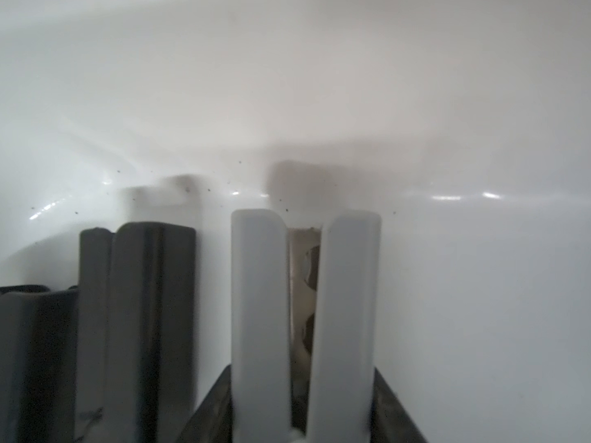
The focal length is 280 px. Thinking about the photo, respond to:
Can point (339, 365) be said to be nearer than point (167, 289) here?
Yes

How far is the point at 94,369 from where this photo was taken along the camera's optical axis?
0.09 m

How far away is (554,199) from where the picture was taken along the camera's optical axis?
85 mm

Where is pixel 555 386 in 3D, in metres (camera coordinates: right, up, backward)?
(0.079, -0.047, -0.084)

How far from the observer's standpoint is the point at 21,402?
3.81 inches

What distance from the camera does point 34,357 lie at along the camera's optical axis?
0.326 ft

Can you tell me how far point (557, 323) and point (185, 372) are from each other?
0.410ft

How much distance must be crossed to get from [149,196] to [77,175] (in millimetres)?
26

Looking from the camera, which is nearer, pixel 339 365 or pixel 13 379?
pixel 339 365

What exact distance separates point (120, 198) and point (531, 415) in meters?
0.16

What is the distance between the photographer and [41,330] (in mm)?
101

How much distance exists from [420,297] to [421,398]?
31mm

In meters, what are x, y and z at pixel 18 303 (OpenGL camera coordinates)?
(-0.101, -0.028, -0.101)

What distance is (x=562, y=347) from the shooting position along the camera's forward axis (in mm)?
84

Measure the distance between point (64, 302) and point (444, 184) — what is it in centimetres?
14.4

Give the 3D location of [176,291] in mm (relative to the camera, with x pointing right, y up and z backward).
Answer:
(-43, -23, -99)

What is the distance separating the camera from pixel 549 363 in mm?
85

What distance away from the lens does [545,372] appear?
3.33 inches

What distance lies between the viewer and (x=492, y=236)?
90mm

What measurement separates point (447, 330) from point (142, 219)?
0.12 m

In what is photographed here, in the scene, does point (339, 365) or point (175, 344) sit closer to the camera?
point (339, 365)
